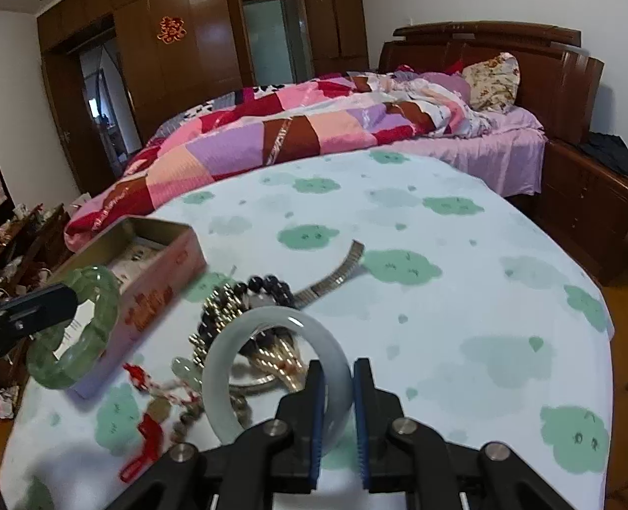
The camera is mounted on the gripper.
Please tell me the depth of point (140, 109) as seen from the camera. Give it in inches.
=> 102.4in
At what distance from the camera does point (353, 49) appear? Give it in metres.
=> 2.888m
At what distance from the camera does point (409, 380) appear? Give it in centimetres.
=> 16.9cm
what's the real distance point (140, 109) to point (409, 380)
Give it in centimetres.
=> 352.2cm
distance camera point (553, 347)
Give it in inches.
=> 6.0in
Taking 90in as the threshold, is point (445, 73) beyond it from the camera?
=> no
